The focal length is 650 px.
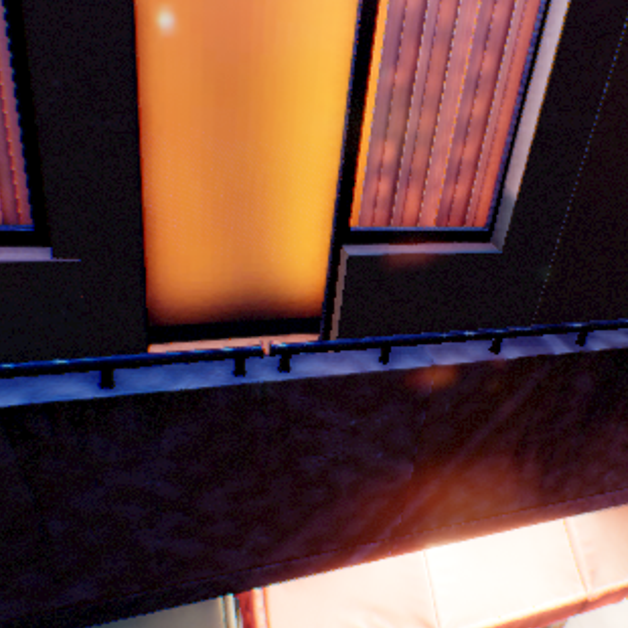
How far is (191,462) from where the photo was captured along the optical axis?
8.42 feet

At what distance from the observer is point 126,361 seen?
7.60 ft

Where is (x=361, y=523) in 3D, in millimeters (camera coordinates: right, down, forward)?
(243, 985, 3038)

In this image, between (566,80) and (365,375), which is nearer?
(365,375)

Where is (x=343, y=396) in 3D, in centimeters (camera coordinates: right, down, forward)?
(13, 33, 259)

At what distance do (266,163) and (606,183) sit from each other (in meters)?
2.17

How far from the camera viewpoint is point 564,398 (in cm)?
296

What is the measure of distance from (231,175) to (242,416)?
182 centimetres

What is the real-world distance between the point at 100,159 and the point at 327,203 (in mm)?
1381

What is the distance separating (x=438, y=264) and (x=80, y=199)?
2010 mm

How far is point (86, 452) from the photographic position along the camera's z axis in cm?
242

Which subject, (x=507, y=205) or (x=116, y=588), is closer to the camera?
(x=116, y=588)

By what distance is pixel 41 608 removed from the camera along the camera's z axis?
2.77 meters

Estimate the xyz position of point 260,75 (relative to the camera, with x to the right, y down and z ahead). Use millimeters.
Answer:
(-256, -1286, 3625)

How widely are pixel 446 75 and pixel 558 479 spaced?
238 centimetres

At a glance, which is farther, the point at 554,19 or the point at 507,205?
the point at 507,205

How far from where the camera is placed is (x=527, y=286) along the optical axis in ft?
14.1

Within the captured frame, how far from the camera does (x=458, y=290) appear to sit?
417 centimetres

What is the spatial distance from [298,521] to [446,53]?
2.67m

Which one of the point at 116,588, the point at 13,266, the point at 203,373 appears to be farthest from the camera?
the point at 13,266

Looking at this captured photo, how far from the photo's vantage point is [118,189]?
3325 mm

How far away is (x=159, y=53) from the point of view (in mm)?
3466

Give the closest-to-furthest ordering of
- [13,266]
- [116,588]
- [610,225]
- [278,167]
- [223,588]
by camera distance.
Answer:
[116,588]
[223,588]
[13,266]
[278,167]
[610,225]
